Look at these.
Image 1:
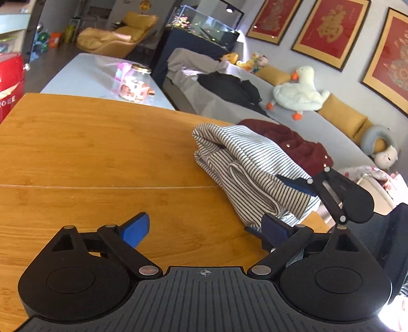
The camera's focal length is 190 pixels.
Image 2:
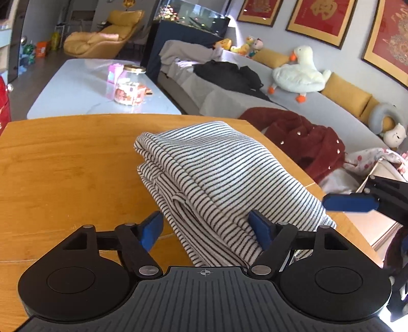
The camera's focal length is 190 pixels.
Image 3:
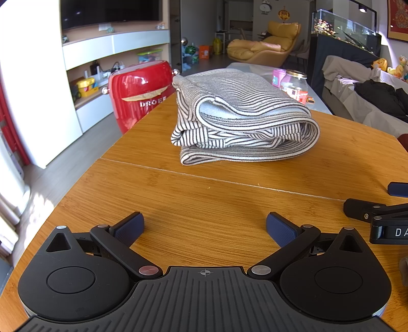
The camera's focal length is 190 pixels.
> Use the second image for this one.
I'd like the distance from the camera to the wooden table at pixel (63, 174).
0.184 m.
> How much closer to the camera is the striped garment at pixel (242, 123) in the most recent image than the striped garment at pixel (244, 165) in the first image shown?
0.050 m.
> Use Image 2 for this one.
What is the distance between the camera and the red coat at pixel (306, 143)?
0.727 m.
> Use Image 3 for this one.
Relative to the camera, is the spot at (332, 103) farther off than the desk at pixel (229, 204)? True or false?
True.
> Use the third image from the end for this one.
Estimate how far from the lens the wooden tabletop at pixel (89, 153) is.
0.219 m.
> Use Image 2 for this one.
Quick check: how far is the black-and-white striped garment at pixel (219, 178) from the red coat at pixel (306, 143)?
0.725 m.
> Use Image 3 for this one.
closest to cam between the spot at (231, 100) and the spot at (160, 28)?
The spot at (231, 100).
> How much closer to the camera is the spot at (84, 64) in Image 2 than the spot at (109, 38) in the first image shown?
0.581 m.
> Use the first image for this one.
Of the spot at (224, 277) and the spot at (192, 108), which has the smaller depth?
The spot at (224, 277).
